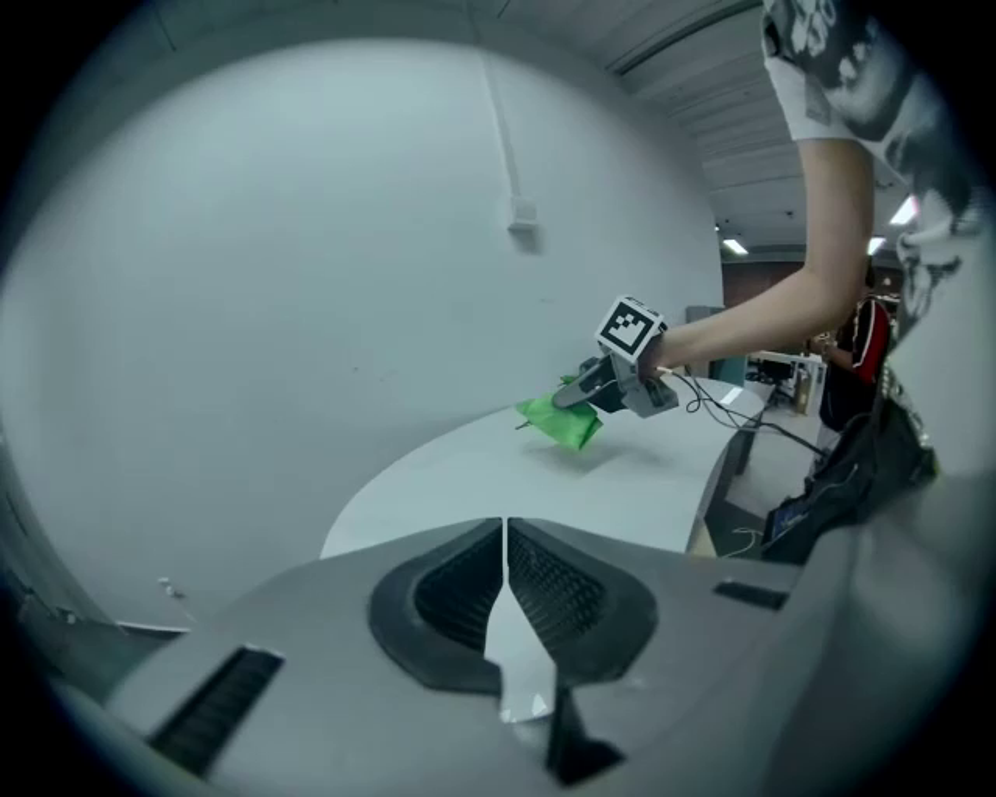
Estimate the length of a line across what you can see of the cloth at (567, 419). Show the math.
True span ≈ 11.2 cm
Edge pixels: (536, 399), (592, 436)
Span in pixels = √((592 − 536)² + (436 − 399)²) = 67 px
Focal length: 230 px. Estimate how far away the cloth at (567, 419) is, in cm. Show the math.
Distance from the camera = focal length × true span / span in pixels = 230 × 11.2 / 67 = 38.4 cm
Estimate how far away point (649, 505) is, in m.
0.287
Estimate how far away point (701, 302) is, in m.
1.234
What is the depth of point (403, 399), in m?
0.592
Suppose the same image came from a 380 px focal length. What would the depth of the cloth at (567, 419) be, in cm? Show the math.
Distance from the camera = focal length × true span / span in pixels = 380 × 11.2 / 67 = 63.5 cm
